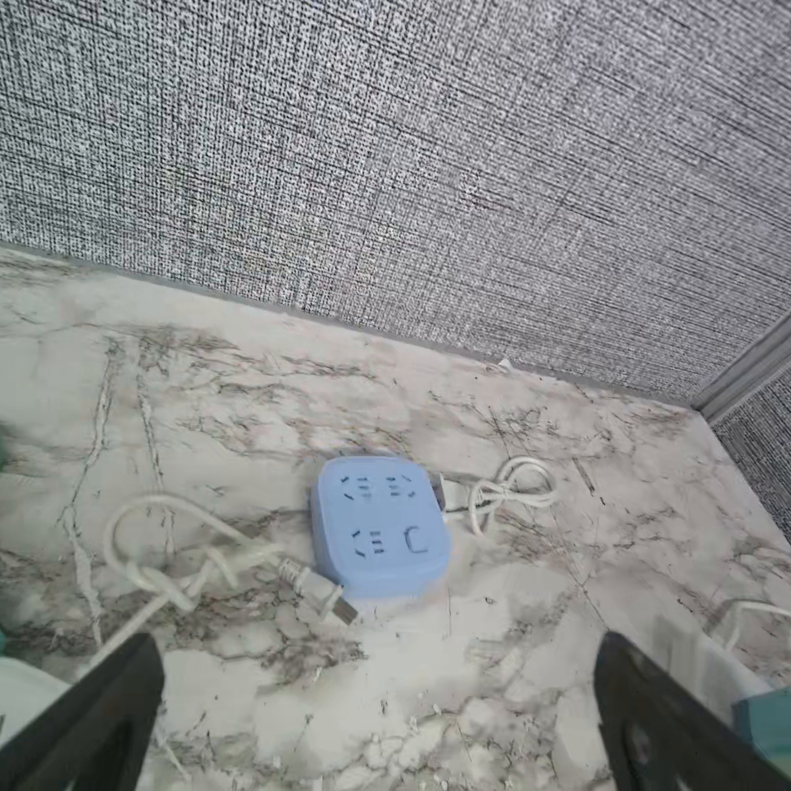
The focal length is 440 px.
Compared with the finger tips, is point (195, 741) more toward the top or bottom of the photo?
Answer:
Point (195, 741) is nearer the bottom of the photo than the finger tips.
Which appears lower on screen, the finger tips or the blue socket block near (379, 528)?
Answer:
The finger tips are lower in the image.
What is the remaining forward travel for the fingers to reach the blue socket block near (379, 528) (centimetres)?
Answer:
Roughly 18.0 centimetres ahead of the tips.
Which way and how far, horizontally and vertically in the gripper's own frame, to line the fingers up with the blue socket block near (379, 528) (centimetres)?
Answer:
The gripper should go 0.8 centimetres right and 12.9 centimetres down.
